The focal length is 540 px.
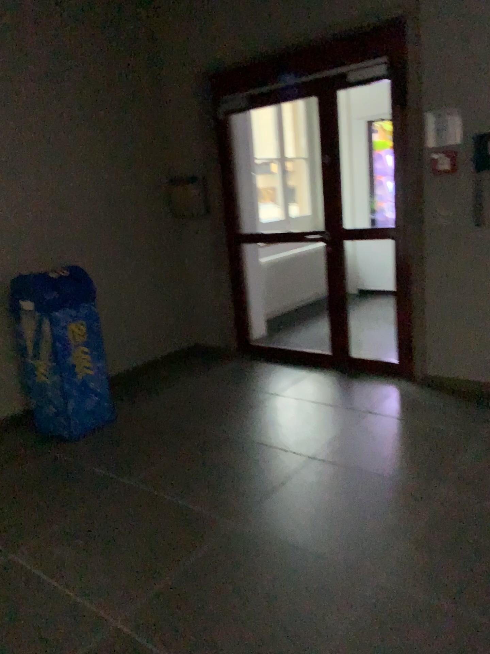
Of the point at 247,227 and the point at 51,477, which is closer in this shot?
the point at 51,477

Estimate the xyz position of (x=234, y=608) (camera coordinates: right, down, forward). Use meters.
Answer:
(-0.03, 1.04, 1.95)

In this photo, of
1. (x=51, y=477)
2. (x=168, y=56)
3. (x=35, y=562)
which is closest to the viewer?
(x=35, y=562)

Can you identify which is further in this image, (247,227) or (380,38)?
(247,227)

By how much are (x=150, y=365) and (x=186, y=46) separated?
2733mm

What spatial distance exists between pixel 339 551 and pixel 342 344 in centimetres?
219

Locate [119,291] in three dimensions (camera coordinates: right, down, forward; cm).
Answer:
(-103, -24, 450)

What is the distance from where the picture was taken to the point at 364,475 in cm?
276

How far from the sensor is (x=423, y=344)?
12.5 ft

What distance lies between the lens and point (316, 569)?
6.92 feet

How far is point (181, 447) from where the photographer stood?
328 centimetres

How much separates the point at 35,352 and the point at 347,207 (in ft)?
8.38

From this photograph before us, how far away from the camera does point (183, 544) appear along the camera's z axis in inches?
92.6

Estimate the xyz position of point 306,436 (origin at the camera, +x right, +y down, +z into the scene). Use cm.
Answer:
(37, 70, 325)

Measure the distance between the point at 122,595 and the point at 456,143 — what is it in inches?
120

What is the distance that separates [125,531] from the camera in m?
2.49

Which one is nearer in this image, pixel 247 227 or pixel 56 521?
pixel 56 521

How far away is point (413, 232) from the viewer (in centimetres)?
363

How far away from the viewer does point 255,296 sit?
4.98m

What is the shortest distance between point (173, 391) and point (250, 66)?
2.58 metres

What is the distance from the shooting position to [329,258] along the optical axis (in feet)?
13.5

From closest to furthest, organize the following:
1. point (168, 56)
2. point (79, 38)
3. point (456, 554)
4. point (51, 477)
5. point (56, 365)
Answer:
point (456, 554), point (51, 477), point (56, 365), point (79, 38), point (168, 56)

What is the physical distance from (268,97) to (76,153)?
152 cm
